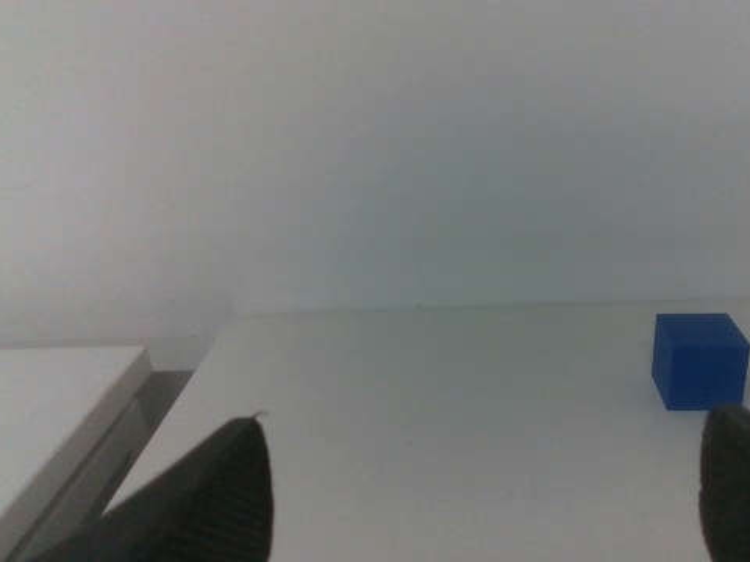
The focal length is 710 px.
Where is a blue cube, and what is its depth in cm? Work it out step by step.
Pixel: (700, 342)
Endpoints: (652, 362), (747, 362)
Apparent span = 747 − 652 = 95 px
Physical span ≈ 6.2 cm
Depth = focal length × physical span ÷ apparent span = 710 × 6.2 ÷ 95 = 46.3 cm
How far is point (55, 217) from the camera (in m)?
0.616
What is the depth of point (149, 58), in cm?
56.6
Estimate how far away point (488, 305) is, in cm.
65.2
